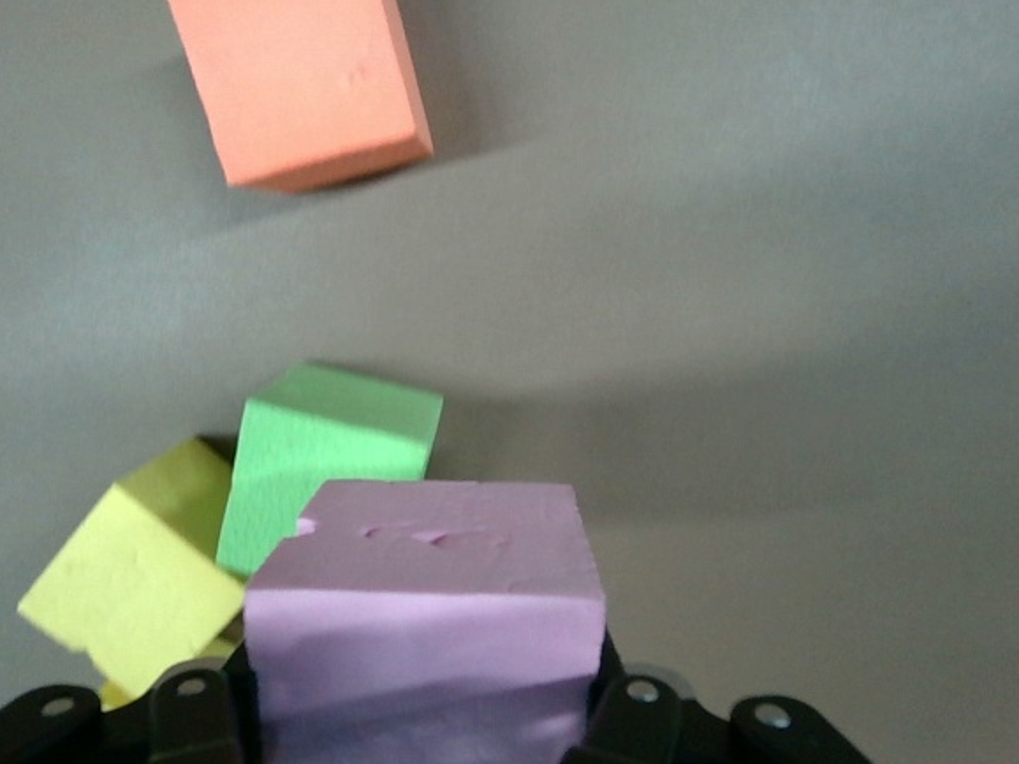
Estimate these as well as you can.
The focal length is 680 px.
Width-wise, the purple block located at (425, 597) comes in at 0.06 m.
Relative to the camera, the green block located at (322, 423) sits at a depth of 0.22 m.
Out of the orange foam cube and the purple block located at (425, 597), closest to the camera is the purple block.
